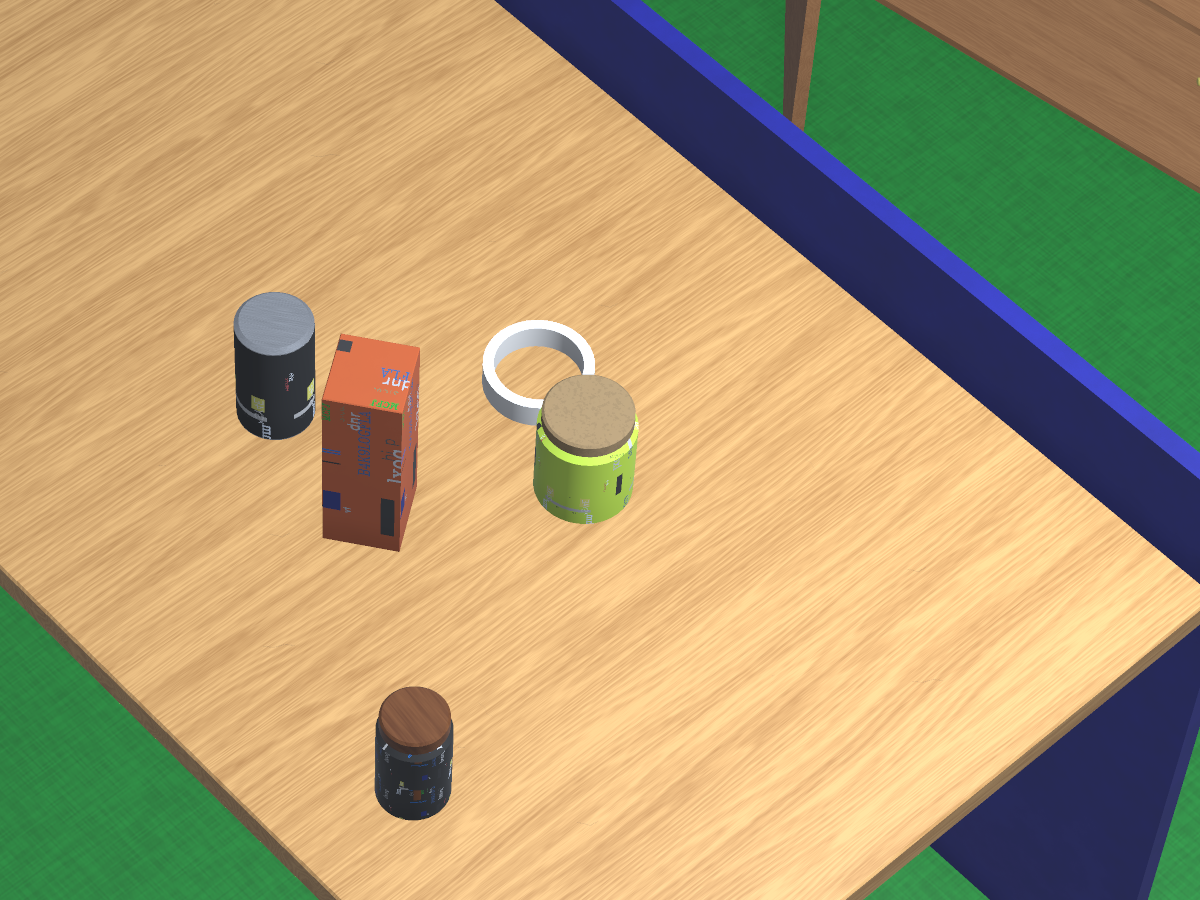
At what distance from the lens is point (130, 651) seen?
332.4 cm

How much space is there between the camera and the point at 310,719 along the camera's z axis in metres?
3.293

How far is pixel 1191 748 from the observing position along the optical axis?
11.807 feet

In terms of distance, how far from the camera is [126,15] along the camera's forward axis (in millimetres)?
3738

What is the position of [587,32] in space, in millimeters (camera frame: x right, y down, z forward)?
(-11, -370, 3678)

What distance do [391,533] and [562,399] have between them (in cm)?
17.7

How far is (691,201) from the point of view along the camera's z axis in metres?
3.639

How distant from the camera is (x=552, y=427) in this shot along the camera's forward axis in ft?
10.983

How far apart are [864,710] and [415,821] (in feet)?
1.228

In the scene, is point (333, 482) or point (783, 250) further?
point (783, 250)

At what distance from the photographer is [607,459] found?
335.3cm

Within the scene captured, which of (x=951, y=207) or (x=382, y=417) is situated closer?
(x=382, y=417)

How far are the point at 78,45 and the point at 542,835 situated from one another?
917 millimetres

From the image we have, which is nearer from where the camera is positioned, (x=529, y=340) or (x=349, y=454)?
(x=349, y=454)

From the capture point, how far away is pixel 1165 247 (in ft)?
14.768

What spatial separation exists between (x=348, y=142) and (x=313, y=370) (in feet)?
1.040

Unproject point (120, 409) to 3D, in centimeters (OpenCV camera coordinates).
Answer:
(-40.0, -3.4, 347.0)

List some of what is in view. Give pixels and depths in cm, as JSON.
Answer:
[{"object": "jar", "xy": [585, 449], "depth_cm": 333.9}, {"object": "can", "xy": [274, 365], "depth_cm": 337.3}]
